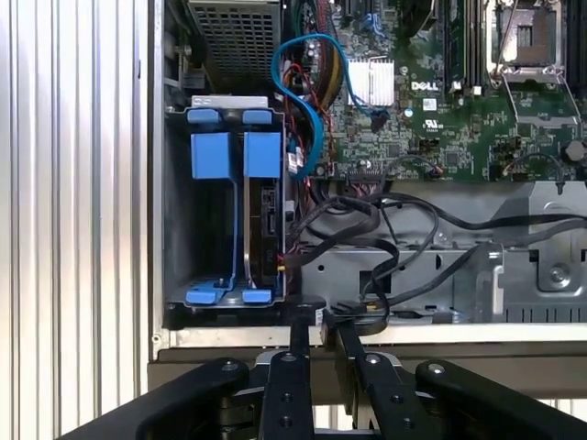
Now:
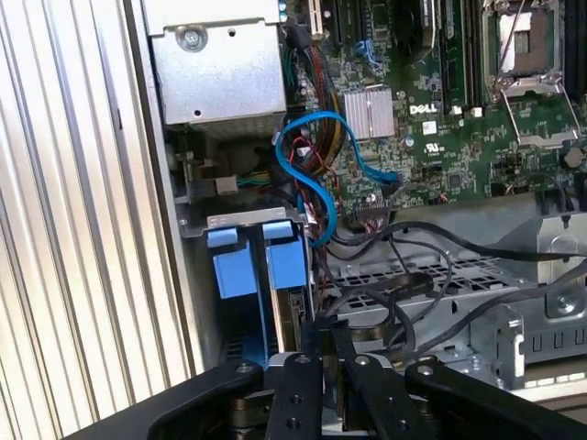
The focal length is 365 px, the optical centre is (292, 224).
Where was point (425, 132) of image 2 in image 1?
[425, 108]
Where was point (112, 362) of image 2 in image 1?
[86, 299]
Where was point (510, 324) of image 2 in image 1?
[490, 255]
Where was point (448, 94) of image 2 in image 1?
[450, 73]
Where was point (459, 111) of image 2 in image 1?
[458, 86]
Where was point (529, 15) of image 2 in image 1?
[532, 12]
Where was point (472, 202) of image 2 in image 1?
[469, 185]
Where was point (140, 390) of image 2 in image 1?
[108, 334]
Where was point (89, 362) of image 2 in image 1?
[63, 295]
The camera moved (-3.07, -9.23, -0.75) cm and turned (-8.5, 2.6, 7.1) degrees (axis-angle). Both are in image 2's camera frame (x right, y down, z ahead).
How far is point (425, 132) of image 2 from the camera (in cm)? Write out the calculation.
Same point in image 1: (425, 108)
Lens distortion: small
Corrected for the turn = (425, 108) rotated by (8.5, -2.6, -7.1) degrees = (395, 32)
Shift in y = 32 - 132 = -100 px
Pixels from centre = 32 - 224 = -192 px
Depth = (focal length * move down - pixels from centre * move ahead) / shift = (365 * (-9.23) - (-192) * (-0.75)) / (-100) = (-3368.95 - 144) / (-100) = -3512.95 / (-100) = 35.1 cm
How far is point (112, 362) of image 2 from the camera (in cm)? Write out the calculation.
Same point in image 1: (86, 299)
Lens distortion: small
Corrected for the turn = (86, 299) rotated by (8.5, -2.6, -7.1) degrees = (77, 271)
Shift in y = 271 - 362 = -91 px
Pixels from centre = 271 - 224 = 47 px
Depth = (focal length * move down - pixels from centre * move ahead) / shift = (365 * (-9.23) - 47 * (-0.75)) / (-91) = (-3368.95 - (-35.25)) / (-91) = -3333.7 / (-91) = 36.6 cm
